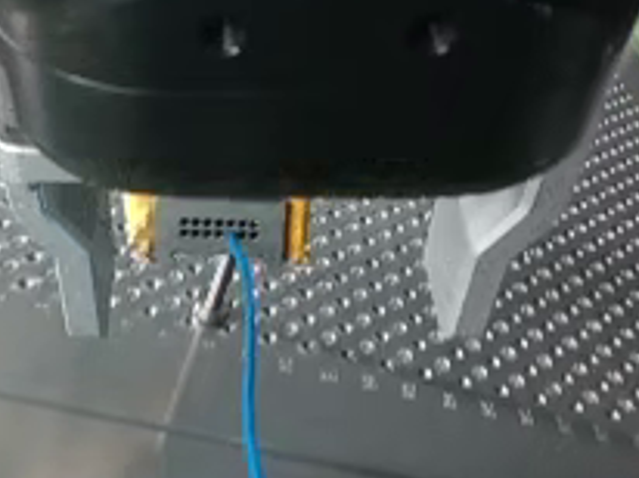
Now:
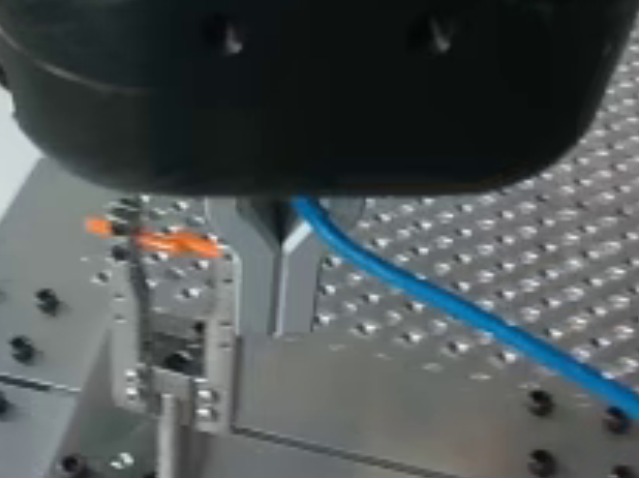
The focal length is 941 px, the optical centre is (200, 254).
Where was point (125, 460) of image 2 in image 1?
out of view
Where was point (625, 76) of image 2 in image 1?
hidden
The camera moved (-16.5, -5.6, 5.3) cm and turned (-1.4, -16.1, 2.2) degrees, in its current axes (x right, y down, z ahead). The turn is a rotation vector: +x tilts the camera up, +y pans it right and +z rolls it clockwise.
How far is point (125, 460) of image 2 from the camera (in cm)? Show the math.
Same point in image 1: out of view, so can't triangulate
Depth by eye ≈ 35.4 cm
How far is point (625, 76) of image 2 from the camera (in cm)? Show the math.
Same point in image 1: hidden, so can't triangulate
Depth by eye ≈ 59.2 cm
